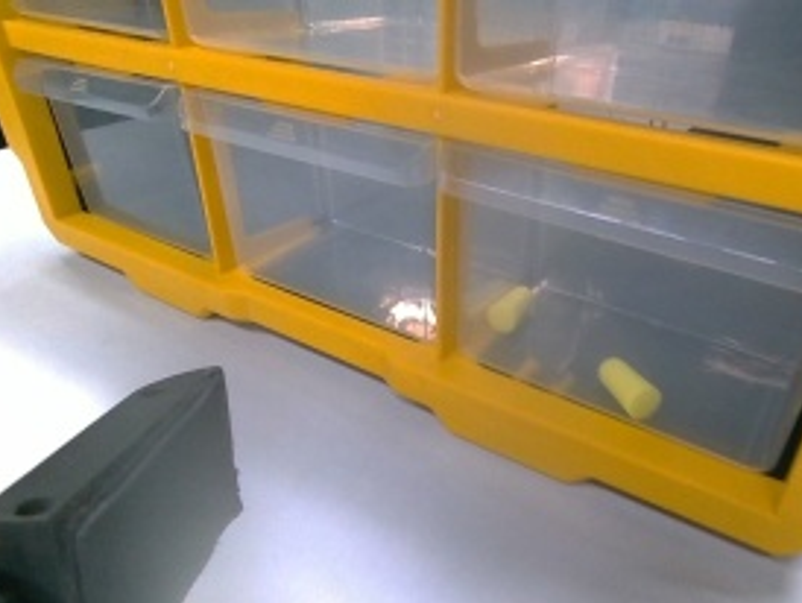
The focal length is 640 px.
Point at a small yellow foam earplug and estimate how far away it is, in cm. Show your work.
Pixel: (630, 387)
Edge pixels: (602, 362), (652, 412)
Apparent size = sqrt((652 - 602)^2 + (412 - 362)^2) = 71 px
Physical size ≈ 2.2 cm
Depth = focal length * physical size / apparent size = 640 * 2.2 / 71 = 19.8 cm
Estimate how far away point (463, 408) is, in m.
0.226
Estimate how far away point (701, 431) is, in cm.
19.4
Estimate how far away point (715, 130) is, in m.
0.151
